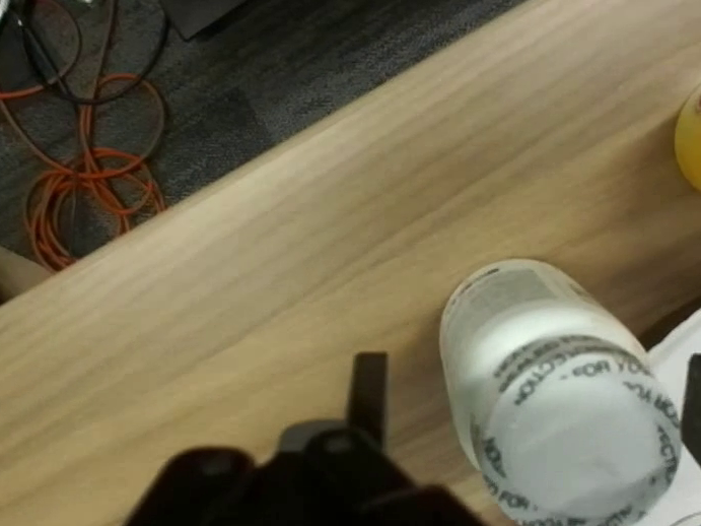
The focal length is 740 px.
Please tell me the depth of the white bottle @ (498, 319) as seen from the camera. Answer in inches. Looks like 6.5 in.
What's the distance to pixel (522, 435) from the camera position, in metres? Pixel (522, 435) sits about 0.140 m away.
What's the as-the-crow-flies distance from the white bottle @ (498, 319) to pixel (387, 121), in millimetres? Approximately 75 mm.
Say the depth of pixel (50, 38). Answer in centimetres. Depth: 127.3 cm.
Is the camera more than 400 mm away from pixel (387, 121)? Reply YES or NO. NO
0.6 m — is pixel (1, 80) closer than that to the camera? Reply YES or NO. NO
